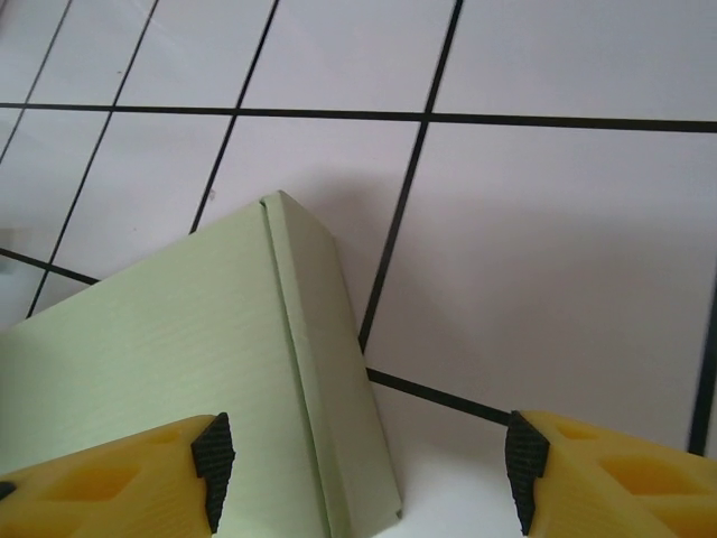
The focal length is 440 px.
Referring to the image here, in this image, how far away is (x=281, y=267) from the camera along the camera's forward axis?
133 mm

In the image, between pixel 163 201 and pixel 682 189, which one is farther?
pixel 163 201

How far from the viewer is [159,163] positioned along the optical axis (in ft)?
0.760

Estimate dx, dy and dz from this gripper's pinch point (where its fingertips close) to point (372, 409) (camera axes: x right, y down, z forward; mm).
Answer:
(3, 11, 55)

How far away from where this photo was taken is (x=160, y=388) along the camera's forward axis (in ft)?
0.463

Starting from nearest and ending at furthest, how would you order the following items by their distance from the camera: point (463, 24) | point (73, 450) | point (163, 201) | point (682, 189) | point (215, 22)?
point (682, 189) → point (73, 450) → point (463, 24) → point (163, 201) → point (215, 22)

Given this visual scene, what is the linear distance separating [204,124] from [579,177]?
17.7 centimetres

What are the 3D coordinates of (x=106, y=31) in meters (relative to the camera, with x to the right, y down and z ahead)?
(-0.166, -0.159, 0.289)

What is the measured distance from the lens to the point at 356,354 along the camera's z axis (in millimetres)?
152

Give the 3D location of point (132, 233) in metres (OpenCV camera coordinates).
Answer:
(-0.116, -0.021, 0.226)

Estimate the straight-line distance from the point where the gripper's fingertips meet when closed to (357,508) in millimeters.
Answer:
33

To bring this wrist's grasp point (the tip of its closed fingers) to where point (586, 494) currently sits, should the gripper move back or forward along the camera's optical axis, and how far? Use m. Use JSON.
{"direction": "back", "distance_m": 0.031}

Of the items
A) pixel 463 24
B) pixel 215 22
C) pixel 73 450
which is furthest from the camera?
pixel 215 22

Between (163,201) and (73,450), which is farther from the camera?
(163,201)

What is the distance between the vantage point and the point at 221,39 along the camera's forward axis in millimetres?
238

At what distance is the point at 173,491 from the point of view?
0.068 meters

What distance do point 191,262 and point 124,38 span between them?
215 millimetres

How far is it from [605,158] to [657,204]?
0.021 metres

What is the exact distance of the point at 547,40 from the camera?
0.160 metres

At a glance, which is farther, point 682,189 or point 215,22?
point 215,22

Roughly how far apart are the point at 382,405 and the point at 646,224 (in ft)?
0.329

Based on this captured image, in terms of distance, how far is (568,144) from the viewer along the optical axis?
0.147m

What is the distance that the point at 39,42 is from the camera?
32.3cm

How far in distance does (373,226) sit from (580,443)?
0.111 m

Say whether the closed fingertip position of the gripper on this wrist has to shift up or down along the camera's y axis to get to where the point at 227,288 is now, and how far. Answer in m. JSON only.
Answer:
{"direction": "up", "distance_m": 0.030}

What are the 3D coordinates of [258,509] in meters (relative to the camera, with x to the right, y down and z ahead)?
(-0.026, 0.062, 0.116)

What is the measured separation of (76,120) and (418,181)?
236 mm
